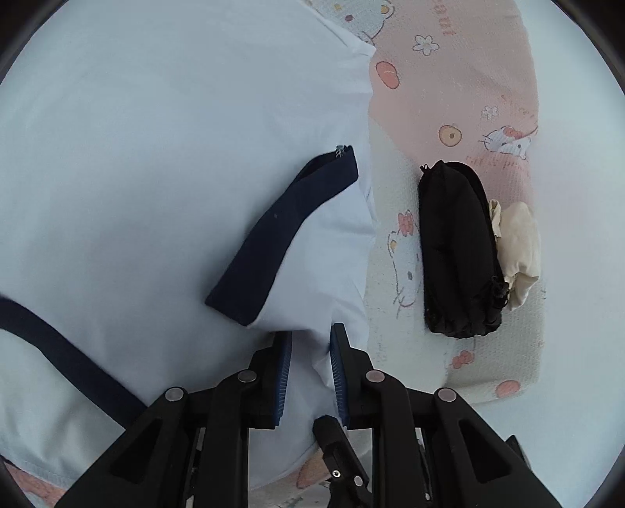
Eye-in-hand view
### Determine whether the white shirt at (156, 156) or the spot at (348, 79) is closer to the camera.
white shirt at (156, 156)

### Range to the spot at (200, 194) in centimeters?
8.6

### Roughly how far is the white shirt at (156, 156) from the spot at (200, 194) in the actual scene in centimeters?
2.5

